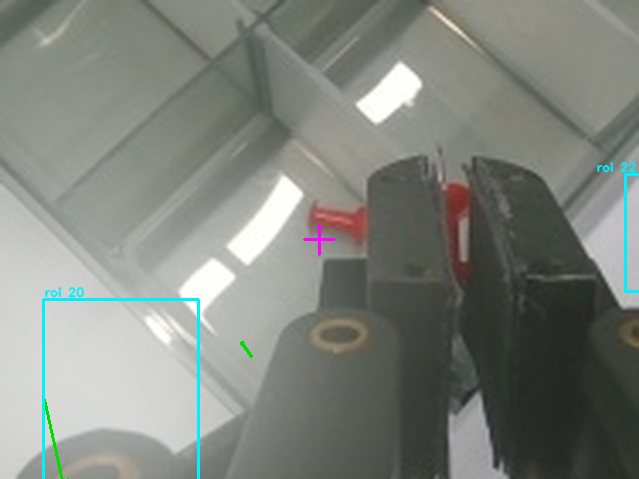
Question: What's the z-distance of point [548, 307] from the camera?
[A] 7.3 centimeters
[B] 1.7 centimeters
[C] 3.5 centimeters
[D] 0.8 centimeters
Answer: A

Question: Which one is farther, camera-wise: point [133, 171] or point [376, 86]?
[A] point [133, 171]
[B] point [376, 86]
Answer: B

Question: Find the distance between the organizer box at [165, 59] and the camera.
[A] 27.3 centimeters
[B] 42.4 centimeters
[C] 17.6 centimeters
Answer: C

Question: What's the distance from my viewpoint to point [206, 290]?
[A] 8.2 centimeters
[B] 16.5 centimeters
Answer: B

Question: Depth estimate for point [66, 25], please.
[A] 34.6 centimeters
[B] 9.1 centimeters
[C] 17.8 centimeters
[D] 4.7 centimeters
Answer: C

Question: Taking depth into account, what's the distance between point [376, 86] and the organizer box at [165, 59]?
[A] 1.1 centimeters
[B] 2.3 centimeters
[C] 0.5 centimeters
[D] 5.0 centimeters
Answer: D

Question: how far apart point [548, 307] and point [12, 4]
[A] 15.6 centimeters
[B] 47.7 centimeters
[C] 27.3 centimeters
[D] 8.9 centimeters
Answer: A

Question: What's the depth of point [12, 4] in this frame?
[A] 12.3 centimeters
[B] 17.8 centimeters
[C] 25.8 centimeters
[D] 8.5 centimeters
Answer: B

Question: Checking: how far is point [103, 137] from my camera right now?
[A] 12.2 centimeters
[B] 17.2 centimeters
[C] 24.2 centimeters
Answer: B

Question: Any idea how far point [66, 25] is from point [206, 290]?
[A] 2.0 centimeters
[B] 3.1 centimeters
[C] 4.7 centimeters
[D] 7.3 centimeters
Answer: D

